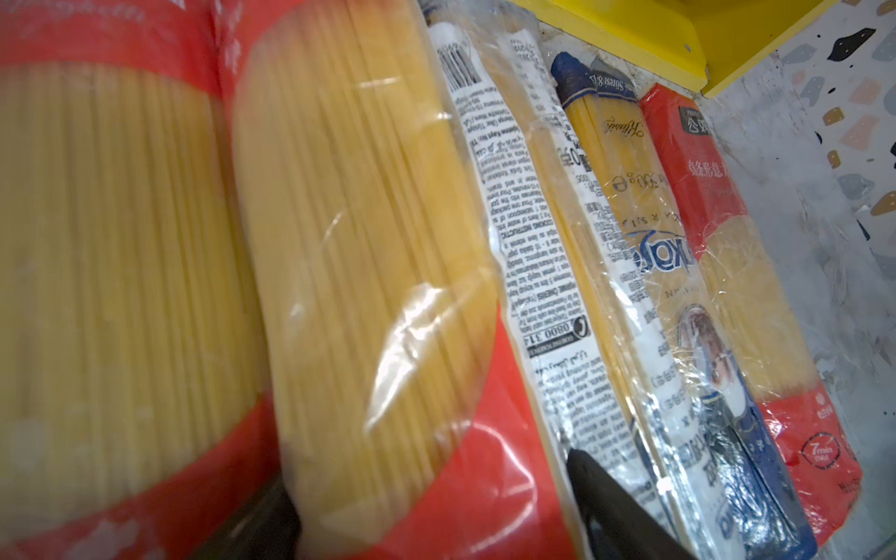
In a straight line, how far is the red pack at (801,416) from the fingertips? Roughly is fine. Spell it out.
Answer:
Two hundred thirty-four millimetres.
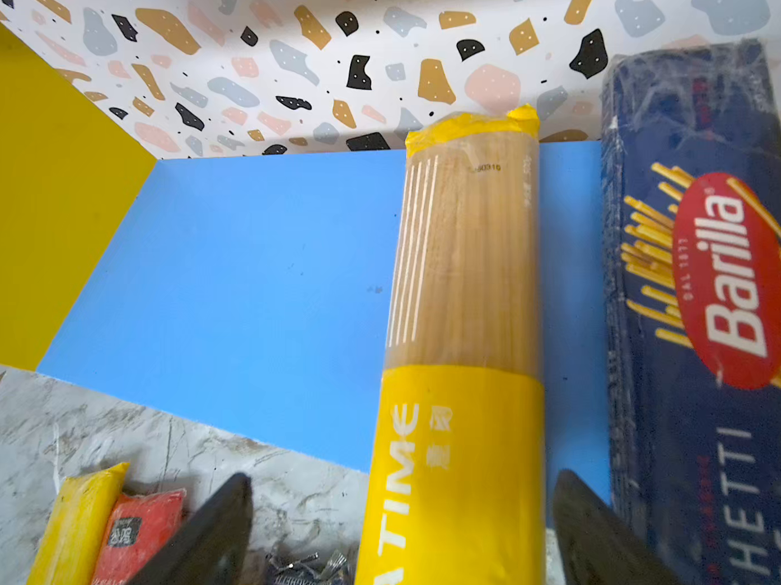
In a straight line, how far is the Barilla pack at (737,476) from the fingertips? Roughly is fine. Spell it out.
Answer:
One hundred three millimetres.
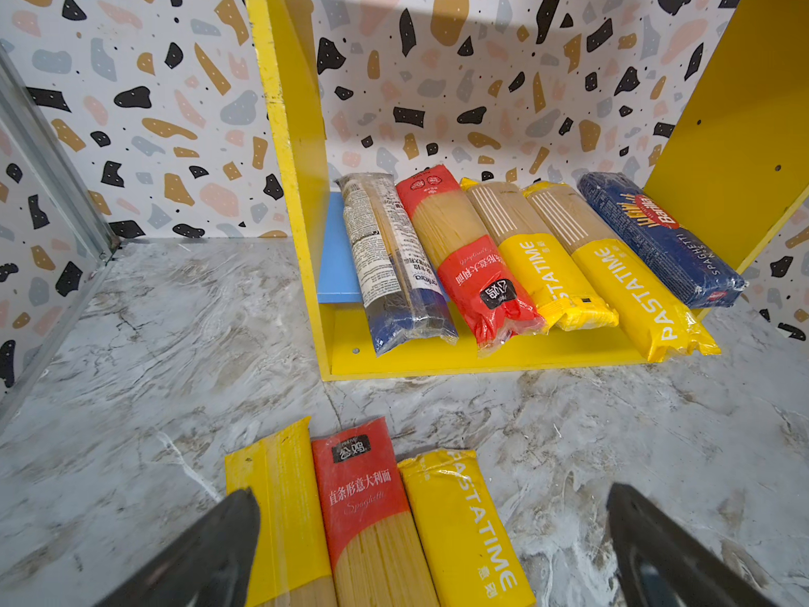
In a straight line, how far is the plain yellow pack at (661,327) from the fingertips? Roughly is fine. Spell it out.
Answer:
Three hundred twenty-four millimetres.
